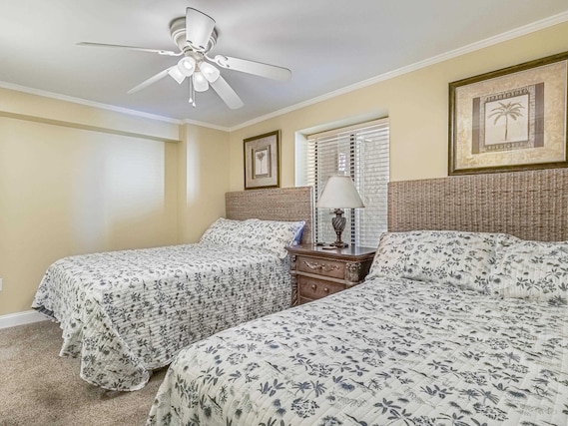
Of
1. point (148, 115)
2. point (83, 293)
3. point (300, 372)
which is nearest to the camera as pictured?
point (300, 372)

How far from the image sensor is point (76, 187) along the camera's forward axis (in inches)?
131

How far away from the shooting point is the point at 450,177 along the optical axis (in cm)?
225

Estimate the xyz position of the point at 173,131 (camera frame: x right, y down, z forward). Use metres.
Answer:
(-1.41, -1.04, 3.89)

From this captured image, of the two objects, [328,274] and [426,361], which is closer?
[426,361]

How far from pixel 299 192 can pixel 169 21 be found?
195 cm

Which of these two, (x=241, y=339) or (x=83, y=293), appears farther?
(x=83, y=293)

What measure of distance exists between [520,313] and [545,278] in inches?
11.7

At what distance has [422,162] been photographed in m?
2.43

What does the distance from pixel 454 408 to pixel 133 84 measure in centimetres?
318

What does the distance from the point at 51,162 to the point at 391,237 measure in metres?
3.40

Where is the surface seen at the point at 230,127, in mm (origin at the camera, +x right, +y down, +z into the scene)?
(-751, -1199, 4259)

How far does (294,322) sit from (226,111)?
2.95 metres

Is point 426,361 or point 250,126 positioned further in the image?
point 250,126

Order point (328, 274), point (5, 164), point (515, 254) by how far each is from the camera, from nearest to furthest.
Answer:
point (515, 254)
point (328, 274)
point (5, 164)

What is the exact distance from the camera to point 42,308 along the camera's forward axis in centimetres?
268

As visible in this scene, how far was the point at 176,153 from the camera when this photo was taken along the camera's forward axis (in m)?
4.10

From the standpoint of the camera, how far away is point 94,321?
1.80m

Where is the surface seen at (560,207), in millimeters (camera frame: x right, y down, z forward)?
(1633, -35, 1777)

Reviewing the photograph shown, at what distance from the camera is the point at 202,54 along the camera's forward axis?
1855 millimetres

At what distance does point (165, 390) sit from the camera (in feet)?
3.33

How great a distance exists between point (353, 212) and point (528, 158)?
4.85ft

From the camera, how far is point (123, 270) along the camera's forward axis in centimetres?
216
